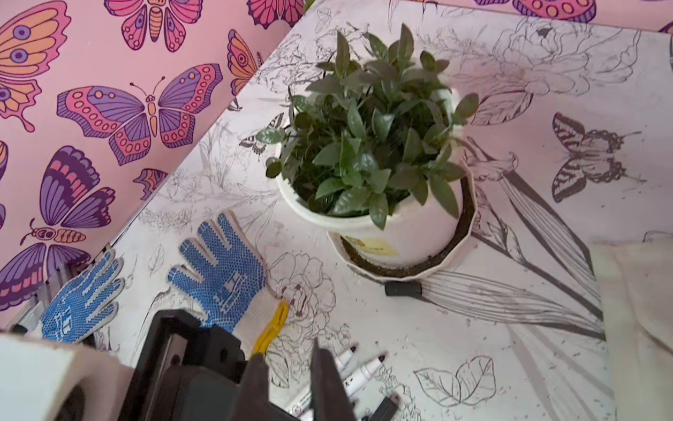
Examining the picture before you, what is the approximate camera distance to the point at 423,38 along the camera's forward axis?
20.79 inches

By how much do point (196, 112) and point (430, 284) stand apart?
550 mm

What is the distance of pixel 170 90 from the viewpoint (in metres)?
0.637

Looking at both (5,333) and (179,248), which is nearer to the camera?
(5,333)

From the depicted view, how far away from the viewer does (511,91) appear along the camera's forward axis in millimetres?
440

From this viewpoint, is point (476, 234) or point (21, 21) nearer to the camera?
point (476, 234)

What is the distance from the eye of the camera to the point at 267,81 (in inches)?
25.07

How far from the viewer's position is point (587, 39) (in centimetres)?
42.9

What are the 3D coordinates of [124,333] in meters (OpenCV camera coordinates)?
(-0.314, 0.169, 0.516)

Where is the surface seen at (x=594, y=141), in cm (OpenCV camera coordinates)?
(24.5, -6.6, 38.4)

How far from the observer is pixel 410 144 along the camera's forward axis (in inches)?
9.79

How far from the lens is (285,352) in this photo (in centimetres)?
41.2

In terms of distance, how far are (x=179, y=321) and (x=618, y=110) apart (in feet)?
1.421

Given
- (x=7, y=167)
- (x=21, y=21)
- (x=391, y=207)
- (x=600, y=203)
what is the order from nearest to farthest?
(x=391, y=207) → (x=600, y=203) → (x=21, y=21) → (x=7, y=167)

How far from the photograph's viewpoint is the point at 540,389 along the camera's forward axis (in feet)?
1.059

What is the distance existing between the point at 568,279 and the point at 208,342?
30.9 centimetres

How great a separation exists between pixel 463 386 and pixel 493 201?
166 millimetres

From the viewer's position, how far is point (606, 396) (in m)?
0.307

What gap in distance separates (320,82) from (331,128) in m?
0.043

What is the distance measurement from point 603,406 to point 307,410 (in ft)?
0.779

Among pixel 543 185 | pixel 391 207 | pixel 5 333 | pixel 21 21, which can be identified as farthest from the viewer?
pixel 21 21

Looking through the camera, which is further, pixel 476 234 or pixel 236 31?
pixel 236 31

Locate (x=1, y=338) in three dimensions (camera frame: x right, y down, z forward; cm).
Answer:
(-7.6, 2.7, 7.5)
